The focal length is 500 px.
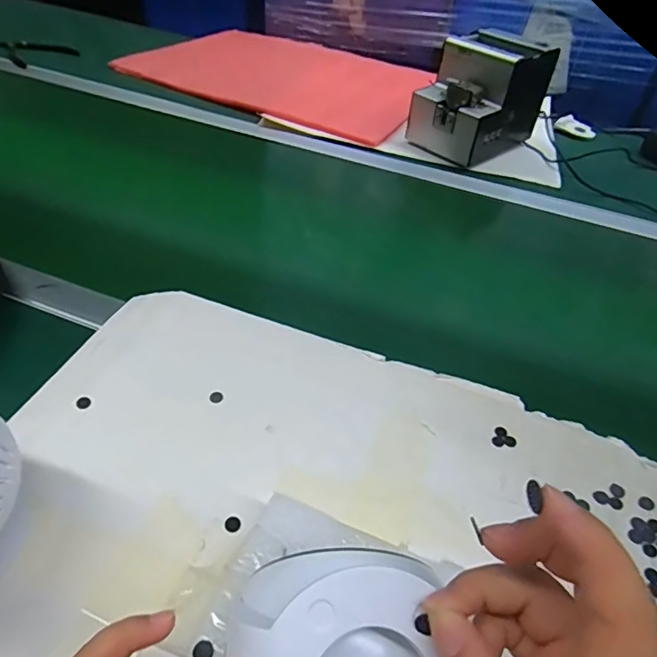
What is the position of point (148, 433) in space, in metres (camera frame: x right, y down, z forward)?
(-0.138, 0.080, 0.381)

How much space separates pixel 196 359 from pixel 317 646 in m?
0.29

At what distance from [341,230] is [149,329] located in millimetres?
896

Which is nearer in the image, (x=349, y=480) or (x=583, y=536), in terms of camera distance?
(x=583, y=536)

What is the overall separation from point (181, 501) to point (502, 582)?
0.23 meters

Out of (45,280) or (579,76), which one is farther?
(579,76)

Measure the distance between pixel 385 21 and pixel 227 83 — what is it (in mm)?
383

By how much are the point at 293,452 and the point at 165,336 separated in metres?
0.16

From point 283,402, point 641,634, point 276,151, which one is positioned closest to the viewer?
point 641,634

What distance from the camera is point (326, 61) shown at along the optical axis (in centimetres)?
106.0

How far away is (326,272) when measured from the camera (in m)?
1.33

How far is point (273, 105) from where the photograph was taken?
890 millimetres

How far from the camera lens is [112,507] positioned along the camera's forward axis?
33.6 cm

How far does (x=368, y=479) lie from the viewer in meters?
0.37

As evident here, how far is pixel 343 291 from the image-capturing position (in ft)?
4.39

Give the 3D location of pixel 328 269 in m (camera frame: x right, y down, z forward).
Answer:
(-0.001, -0.158, 1.330)

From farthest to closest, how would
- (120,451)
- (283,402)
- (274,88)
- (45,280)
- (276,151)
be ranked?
(276,151)
(274,88)
(45,280)
(283,402)
(120,451)

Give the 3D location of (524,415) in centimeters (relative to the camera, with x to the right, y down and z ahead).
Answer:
(16.3, 7.2, 41.4)

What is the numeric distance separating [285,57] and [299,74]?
0.07 m

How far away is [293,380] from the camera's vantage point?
424 millimetres

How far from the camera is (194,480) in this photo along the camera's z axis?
14.06 inches

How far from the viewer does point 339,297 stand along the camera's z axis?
1344 millimetres

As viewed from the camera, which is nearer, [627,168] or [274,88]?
[627,168]
